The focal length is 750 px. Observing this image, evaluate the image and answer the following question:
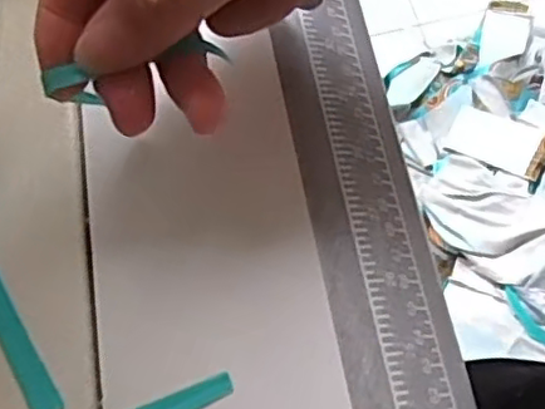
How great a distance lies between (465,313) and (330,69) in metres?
0.672

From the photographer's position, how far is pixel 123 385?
0.250 m

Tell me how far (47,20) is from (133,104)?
3.6 cm

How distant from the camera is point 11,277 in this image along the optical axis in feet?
0.885

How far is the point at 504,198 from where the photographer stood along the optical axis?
36.83 inches

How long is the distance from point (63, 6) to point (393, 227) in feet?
0.431

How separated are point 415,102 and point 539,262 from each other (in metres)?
0.297

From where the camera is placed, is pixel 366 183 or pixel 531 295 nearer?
pixel 366 183

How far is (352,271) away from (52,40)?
4.71 inches

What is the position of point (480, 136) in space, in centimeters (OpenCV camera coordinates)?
(28.2, -9.2, 99.2)

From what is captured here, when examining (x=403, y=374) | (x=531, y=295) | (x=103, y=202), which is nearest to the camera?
(x=403, y=374)

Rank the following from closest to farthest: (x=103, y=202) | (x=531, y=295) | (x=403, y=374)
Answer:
(x=403, y=374), (x=103, y=202), (x=531, y=295)

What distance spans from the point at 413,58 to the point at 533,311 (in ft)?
1.405

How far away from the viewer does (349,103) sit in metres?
0.291

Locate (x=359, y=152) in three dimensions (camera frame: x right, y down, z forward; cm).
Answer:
(3.3, -1.9, 28.0)

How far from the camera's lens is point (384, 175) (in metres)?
0.282

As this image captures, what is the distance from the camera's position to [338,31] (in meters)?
0.308

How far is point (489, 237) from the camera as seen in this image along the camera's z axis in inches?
36.60

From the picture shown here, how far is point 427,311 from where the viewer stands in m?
0.261

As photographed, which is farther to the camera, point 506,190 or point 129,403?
point 506,190

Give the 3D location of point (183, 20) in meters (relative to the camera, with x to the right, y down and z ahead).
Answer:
(-0.026, -0.056, 0.232)

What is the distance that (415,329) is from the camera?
0.836 ft
